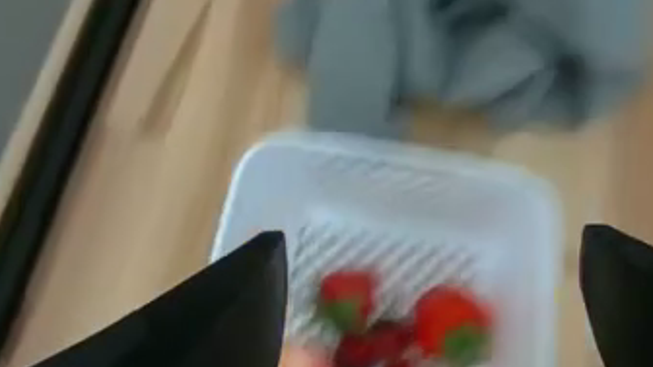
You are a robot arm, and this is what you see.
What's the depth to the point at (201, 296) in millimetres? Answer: 81 mm
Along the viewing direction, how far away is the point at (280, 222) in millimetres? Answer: 361 mm
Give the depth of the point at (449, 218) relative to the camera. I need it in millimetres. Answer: 349 mm
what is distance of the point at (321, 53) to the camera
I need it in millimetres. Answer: 356 mm
